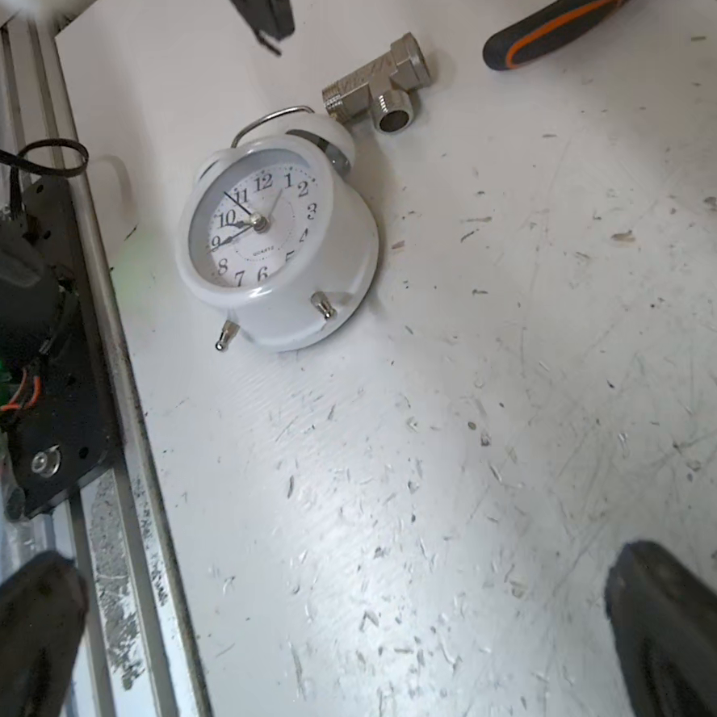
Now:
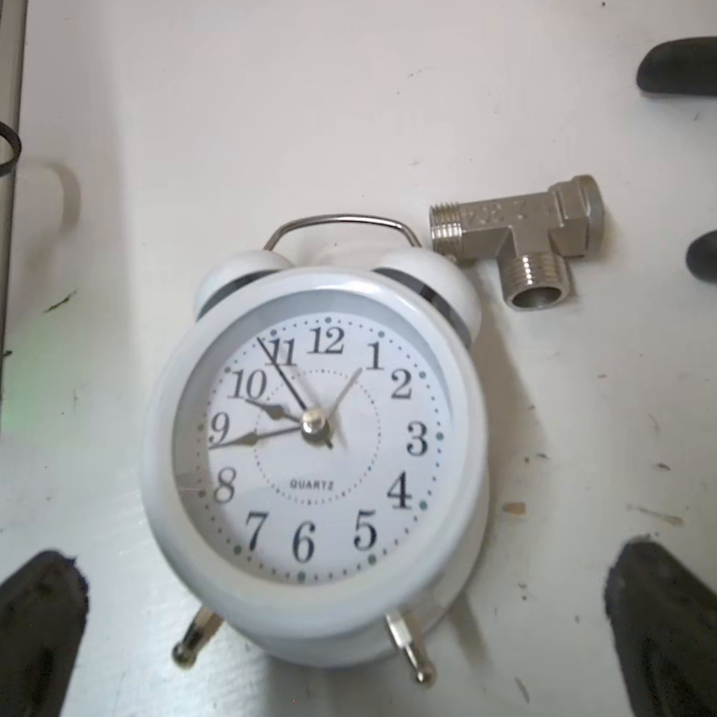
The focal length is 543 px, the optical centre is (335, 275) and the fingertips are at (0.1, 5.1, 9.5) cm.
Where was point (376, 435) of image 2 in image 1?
[292, 217]
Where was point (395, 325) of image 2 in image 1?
[294, 159]
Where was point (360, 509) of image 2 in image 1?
[287, 252]
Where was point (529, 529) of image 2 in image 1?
[406, 253]
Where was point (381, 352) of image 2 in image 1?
[291, 177]
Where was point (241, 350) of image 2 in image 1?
[220, 204]
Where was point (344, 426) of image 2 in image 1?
[276, 219]
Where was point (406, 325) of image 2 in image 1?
[297, 156]
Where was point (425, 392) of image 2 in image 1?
[315, 188]
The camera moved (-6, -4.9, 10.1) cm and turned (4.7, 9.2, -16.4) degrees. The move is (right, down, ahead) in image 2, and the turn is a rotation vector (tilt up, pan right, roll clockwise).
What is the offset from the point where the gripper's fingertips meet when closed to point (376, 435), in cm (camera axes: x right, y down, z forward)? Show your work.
Same point in image 1: (292, 217)
Lens distortion: small, but non-square pixels can throw off triangulation
Estimated depth ≈ 12.6 cm
Right of the camera ≈ 1.0 cm
Down from the camera ≈ 3.5 cm
Offset = (right, down, depth) − fingertips = (1.0, 3.5, 12.6) − (0.1, 5.1, 9.5) = (0.9, -1.6, 3.1) cm
Would closing now pinch that exact spot? no
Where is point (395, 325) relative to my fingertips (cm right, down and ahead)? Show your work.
Same point in image 1: (294, 159)
Lens distortion: small
Corrected for the turn = (294, 159) rotated by (-4.7, -9.2, 16.4) degrees = (236, 183)
Parallax in x = 236 − 395 = -159 px
Pixels from centre = 236 − 335 = -99 px
Depth = (focal length × move right − pixels from centre × move ahead) / parallax = (543 × (-6) − (-99) × 10.1) / (-159) = (-3258 − (-999.9)) / (-159) = -2258.1 / (-159) = 14.2 cm
Right of the camera = (x − centre x) × depth / focal length = (395 − 335) × 14.2 / 543 = 1.6 cm
Down from the camera = (y − centre y) × depth / focal length = (325 − 275) × 14.2 / 543 = 1.3 cm
Offset = (right, down, depth) − fingertips = (1.6, 1.3, 14.2) − (0.1, 5.1, 9.5) = (1.5, -3.8, 4.7) cm
Would closing now pinch that exact spot? no
